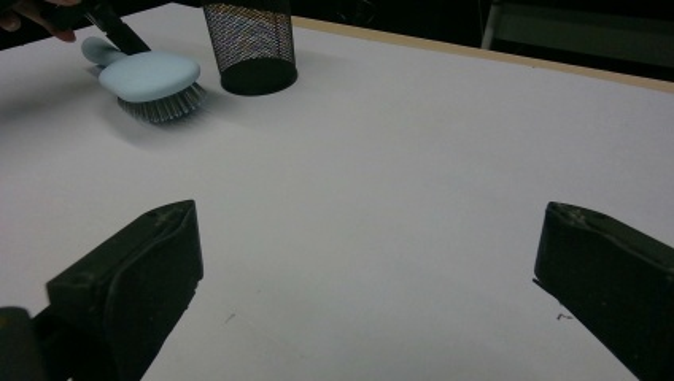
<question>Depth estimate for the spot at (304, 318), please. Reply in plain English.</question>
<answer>The camera sees the spot at (304, 318) at a depth of 0.173 metres.</answer>
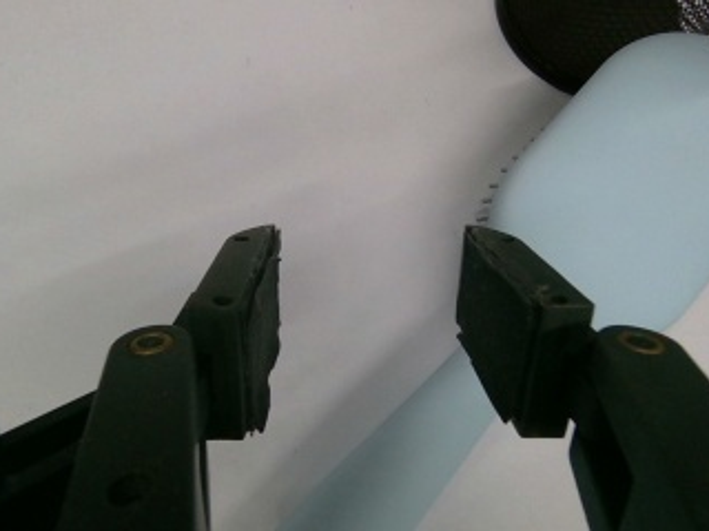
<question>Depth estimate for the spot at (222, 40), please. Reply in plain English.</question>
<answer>The camera sees the spot at (222, 40) at a depth of 0.188 metres.</answer>
